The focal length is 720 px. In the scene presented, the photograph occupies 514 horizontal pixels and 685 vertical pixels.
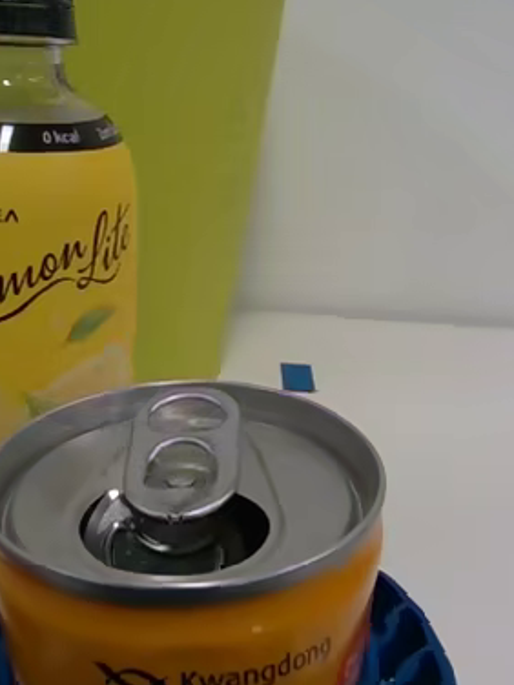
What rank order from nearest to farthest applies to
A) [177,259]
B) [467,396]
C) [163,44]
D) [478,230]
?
[163,44] → [177,259] → [467,396] → [478,230]

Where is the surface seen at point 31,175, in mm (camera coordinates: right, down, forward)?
(-49, -37, 152)

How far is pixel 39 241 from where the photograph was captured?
15.5cm

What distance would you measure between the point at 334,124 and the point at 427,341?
0.161 m

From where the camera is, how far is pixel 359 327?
1.696ft

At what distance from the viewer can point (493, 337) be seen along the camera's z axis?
52.2 cm

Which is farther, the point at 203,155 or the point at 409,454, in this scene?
the point at 409,454

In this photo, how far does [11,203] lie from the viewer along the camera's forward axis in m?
0.151

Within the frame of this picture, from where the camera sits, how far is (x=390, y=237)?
0.514 meters

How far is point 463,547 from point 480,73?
312 mm

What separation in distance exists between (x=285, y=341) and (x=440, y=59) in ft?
0.676

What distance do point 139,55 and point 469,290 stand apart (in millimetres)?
331

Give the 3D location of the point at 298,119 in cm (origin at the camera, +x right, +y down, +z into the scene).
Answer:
(2.6, -14.7, 47.2)

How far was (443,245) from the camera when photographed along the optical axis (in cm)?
52.0

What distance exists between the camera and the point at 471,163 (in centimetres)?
49.5

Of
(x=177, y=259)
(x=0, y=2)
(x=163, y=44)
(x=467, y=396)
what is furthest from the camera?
(x=467, y=396)

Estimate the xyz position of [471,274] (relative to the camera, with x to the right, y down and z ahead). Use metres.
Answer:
(0.153, -0.050, 0.531)

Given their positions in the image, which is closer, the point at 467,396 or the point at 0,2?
the point at 0,2

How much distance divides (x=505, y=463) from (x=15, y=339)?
0.279 meters

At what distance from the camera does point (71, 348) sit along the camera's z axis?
0.557 ft

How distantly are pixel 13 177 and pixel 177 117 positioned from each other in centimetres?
17.2

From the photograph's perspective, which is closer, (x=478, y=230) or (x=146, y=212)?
(x=146, y=212)

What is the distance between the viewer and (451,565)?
293 mm
